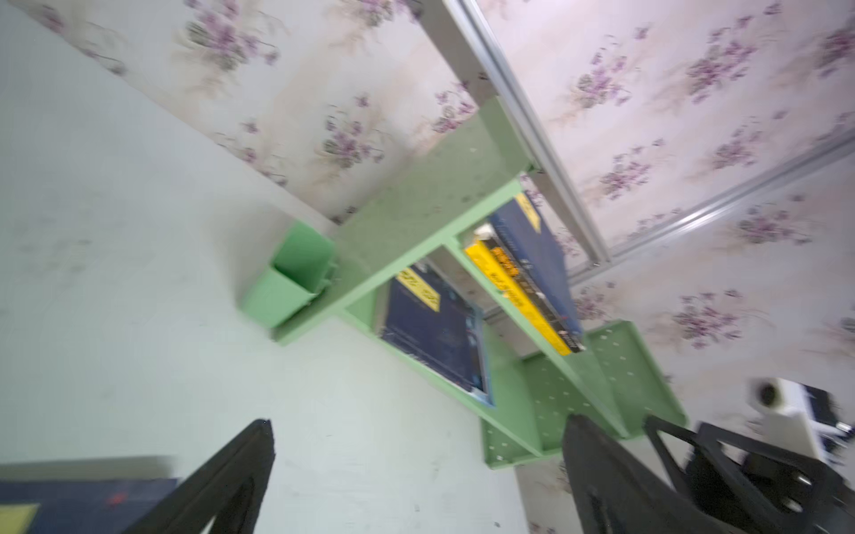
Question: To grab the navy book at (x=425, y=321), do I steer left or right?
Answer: right

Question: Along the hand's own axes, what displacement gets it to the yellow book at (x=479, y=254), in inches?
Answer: right: 2.1, down: 1.0 and forward: 7.1

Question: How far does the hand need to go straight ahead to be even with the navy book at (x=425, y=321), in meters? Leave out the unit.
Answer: 0.278

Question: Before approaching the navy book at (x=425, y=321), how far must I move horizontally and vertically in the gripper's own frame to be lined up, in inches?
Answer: right: 0.4 and down: 6.6

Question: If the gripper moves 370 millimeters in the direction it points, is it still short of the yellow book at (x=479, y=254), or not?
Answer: No

